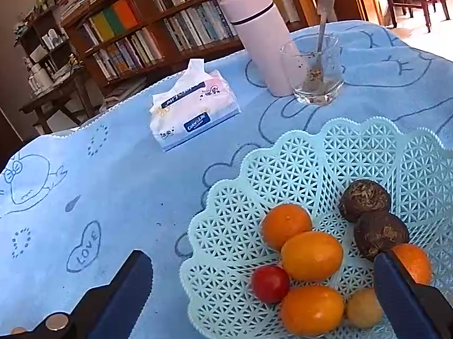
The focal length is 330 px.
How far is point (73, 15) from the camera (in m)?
1.68
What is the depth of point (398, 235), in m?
0.21
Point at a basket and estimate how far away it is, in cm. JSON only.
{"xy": [316, 161], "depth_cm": 28.9}
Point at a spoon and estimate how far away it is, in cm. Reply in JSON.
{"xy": [321, 35], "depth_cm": 40.0}
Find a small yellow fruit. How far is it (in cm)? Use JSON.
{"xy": [362, 307], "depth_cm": 18.5}
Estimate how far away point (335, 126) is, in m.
0.28
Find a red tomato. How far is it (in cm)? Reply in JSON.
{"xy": [269, 284], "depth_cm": 22.0}
